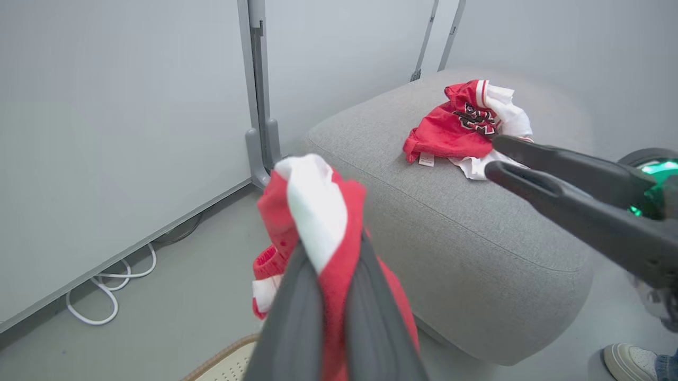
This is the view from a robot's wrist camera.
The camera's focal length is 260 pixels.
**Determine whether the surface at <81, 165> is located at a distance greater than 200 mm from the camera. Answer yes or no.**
yes

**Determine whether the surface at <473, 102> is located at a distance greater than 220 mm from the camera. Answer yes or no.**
yes

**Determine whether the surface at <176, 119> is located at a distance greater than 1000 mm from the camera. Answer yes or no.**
no

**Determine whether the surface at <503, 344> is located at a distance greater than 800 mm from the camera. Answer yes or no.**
no

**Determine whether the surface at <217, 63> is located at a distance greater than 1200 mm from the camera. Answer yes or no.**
no

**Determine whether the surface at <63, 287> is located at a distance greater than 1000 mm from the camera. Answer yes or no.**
no

